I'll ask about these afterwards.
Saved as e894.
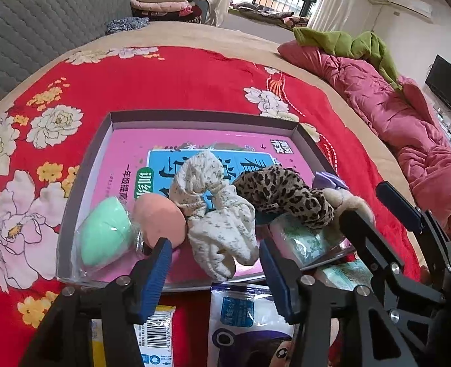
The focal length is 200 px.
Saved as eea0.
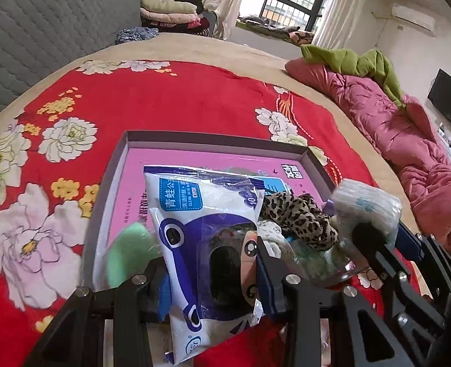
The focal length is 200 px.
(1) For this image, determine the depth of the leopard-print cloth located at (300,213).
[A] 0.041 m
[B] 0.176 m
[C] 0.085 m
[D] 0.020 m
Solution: B
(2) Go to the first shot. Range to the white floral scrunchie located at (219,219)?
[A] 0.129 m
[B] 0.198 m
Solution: A
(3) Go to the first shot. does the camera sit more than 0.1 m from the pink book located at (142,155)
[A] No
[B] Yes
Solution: B
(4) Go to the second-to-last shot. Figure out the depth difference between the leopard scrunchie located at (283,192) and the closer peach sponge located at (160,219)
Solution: 0.021 m.
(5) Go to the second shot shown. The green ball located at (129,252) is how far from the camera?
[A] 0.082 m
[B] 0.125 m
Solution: B
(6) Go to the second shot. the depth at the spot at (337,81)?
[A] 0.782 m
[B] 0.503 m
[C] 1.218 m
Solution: A
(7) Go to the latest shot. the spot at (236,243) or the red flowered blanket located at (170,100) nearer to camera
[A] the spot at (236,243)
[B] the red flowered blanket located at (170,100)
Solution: A
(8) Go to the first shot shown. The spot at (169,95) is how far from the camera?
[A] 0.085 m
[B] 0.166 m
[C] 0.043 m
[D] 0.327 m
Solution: D
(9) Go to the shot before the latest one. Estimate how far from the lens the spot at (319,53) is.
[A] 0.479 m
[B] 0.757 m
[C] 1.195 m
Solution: B
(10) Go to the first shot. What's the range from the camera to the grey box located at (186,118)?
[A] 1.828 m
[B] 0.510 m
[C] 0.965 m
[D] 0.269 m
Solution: D
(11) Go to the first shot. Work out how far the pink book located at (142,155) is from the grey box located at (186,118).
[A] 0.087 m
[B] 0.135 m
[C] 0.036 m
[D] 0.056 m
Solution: A
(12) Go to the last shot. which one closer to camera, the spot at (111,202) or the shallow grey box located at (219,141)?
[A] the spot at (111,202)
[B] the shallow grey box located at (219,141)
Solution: A
